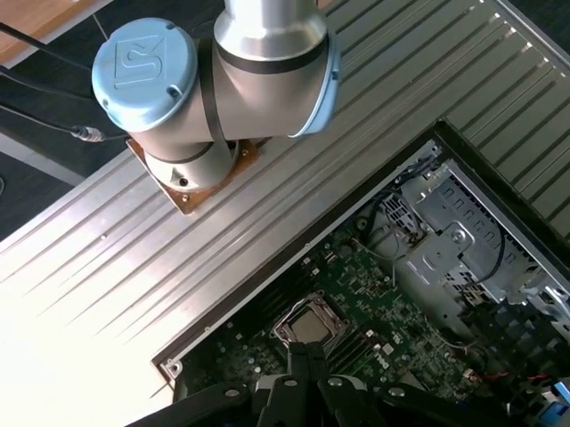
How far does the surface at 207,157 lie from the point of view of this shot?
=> 49.3 centimetres
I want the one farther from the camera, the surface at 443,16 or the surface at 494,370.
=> the surface at 443,16
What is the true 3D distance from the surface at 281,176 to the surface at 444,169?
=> 25.6 centimetres
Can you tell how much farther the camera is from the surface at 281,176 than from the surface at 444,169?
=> 16.5 centimetres
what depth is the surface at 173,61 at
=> 34.7 centimetres
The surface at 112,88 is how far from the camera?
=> 35.7 centimetres
